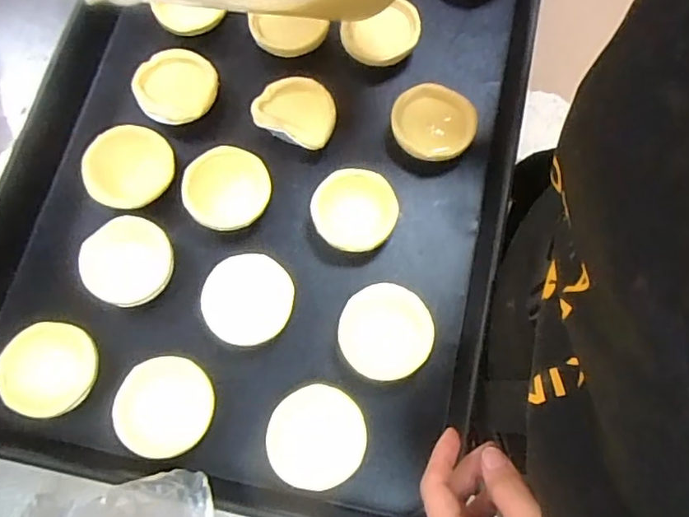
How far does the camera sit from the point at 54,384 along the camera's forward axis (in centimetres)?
44.7

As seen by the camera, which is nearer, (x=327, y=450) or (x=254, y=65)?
(x=327, y=450)

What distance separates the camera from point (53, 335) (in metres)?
0.459

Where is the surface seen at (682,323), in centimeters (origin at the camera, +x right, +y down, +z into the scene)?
(9.0, 1.7, 15.1)

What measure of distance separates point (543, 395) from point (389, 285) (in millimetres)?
222

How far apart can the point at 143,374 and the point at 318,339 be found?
136 millimetres

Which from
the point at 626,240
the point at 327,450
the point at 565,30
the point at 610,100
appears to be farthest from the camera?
the point at 565,30

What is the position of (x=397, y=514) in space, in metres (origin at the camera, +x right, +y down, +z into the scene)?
(0.039, 0.189, 0.425)

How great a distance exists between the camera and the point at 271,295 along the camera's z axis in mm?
461

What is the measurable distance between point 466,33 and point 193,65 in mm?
255

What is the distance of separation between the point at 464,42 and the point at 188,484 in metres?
0.443

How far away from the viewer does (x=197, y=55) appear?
0.519 meters

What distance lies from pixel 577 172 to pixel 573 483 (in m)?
0.115

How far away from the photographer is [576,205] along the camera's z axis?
0.736ft

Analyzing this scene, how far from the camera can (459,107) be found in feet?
1.641

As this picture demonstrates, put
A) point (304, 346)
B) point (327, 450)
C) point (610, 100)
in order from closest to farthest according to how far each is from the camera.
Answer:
point (610, 100), point (327, 450), point (304, 346)

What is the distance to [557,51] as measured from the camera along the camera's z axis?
5.659 feet

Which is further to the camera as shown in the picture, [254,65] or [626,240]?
[254,65]

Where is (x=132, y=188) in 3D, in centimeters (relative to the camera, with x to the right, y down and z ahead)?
(-17.7, -5.8, 49.1)

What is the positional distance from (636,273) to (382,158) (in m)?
0.363

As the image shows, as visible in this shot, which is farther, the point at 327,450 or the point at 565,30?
the point at 565,30

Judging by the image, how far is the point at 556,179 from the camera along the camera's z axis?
0.247m

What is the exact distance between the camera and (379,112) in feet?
1.731
